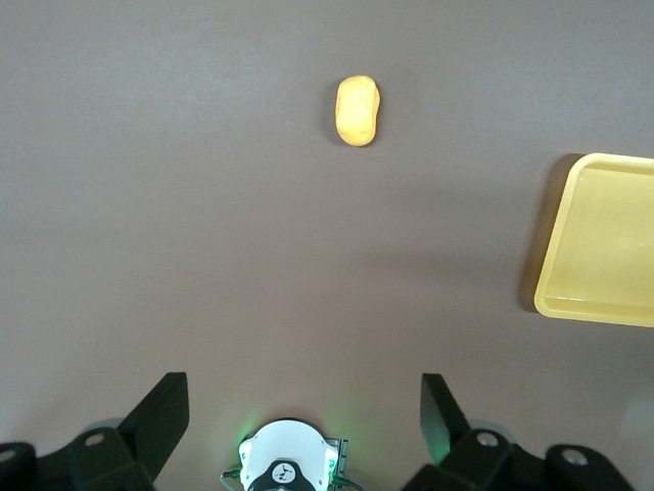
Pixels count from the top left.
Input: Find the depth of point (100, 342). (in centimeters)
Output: around 69.8 centimeters
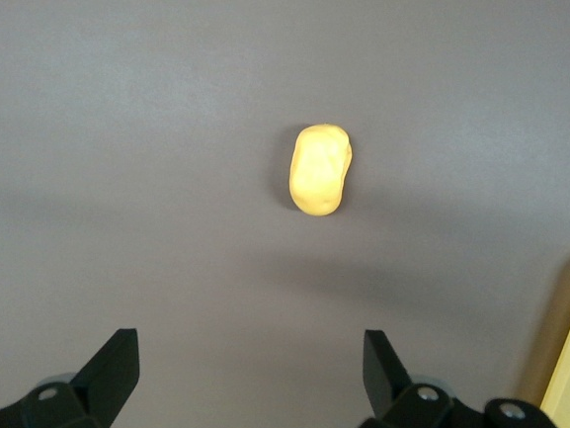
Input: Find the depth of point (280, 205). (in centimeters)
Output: around 41.6 centimeters
